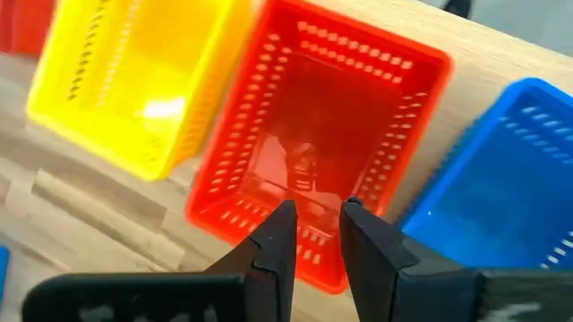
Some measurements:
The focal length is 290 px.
Does the red basket at <338, 86> lie on the left-hand or right-hand side of the gripper?
[1] right
[2] left
-> [1] right
Compared with the jaws, is the yellow basket at <138, 58> on the left or the right?
[1] right
[2] left
-> [2] left
Which direction, left or right, aligns the end effector with the blue basket at <490, 211>?
[1] right
[2] left
-> [1] right
Does the TCP fall short of the red basket at <338, 86> after 100 mm along its heading?
[1] Yes
[2] No
-> [1] Yes
How far up or down in the gripper frame must the TCP shift to be aligned with the red basket at <338, 86>?
[1] down: 32 mm
[2] up: 32 mm
-> [2] up: 32 mm
what depth is the yellow basket at <138, 58> at
[1] 157 mm
[2] 253 mm
[3] 408 mm
-> [2] 253 mm
